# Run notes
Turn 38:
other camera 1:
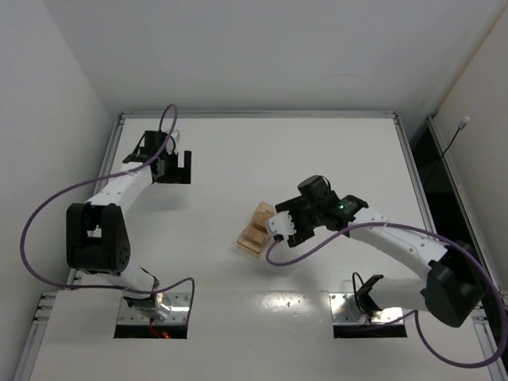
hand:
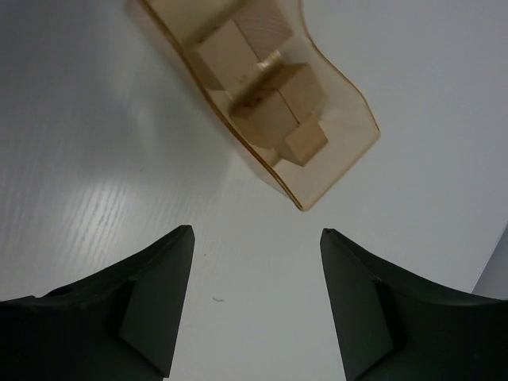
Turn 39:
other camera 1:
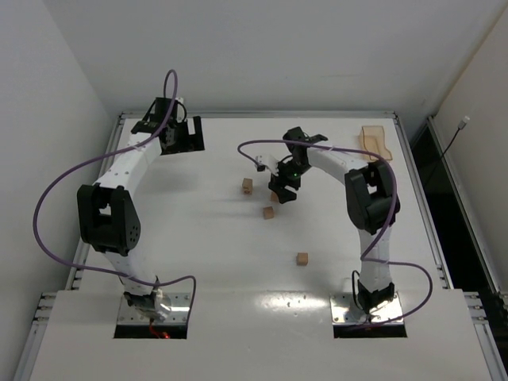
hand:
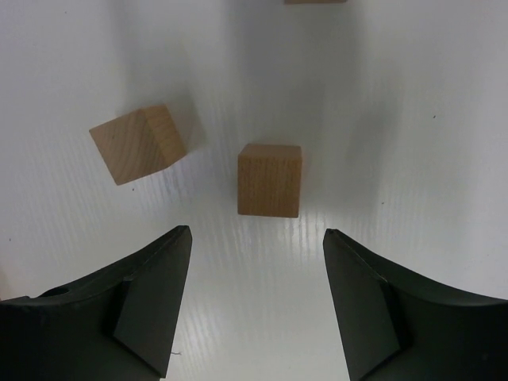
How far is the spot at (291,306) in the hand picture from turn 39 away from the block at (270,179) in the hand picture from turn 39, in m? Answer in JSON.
{"estimate_m": 0.098}
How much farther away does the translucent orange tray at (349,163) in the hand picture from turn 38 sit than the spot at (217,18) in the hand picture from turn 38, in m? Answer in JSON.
{"estimate_m": 0.094}
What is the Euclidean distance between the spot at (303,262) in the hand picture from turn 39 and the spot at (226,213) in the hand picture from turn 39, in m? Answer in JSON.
{"estimate_m": 0.056}
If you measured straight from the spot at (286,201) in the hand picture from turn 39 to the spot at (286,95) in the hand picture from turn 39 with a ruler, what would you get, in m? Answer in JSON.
{"estimate_m": 0.055}
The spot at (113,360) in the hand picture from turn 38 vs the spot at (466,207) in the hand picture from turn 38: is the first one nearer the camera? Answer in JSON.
{"estimate": true}
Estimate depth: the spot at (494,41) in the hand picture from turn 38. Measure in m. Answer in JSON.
{"estimate_m": 0.336}
